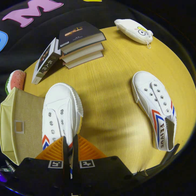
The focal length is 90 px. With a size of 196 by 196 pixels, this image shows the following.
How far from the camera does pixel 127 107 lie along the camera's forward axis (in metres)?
0.253

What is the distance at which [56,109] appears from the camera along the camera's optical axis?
0.441 feet

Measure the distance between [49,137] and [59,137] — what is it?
0.086 feet

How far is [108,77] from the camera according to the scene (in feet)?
0.980

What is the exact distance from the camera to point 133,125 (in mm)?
232

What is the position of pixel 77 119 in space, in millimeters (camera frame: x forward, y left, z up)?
(131, 30, -38)

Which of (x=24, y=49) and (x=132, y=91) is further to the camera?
(x=24, y=49)

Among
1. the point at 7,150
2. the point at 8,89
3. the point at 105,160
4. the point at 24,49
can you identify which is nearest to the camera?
the point at 105,160

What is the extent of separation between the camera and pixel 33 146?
170 millimetres

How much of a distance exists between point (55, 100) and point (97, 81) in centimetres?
19.5

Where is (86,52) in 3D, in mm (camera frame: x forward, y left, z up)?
(297, 30, 197)

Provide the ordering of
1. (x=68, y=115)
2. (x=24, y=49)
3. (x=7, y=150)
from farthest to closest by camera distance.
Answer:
(x=24, y=49), (x=7, y=150), (x=68, y=115)

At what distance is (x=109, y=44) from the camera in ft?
1.143

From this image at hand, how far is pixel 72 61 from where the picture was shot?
1.084 feet

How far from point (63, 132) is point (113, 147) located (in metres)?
0.180

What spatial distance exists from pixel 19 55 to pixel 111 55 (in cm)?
75.3

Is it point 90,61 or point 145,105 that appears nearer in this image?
point 145,105

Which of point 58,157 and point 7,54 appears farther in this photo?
point 7,54

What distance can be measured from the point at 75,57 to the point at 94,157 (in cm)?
35.7

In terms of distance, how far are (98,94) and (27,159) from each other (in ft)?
0.883

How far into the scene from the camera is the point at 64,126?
0.402 ft

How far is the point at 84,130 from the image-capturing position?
0.269 m

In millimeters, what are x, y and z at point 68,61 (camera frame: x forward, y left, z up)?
(324, 110, 171)
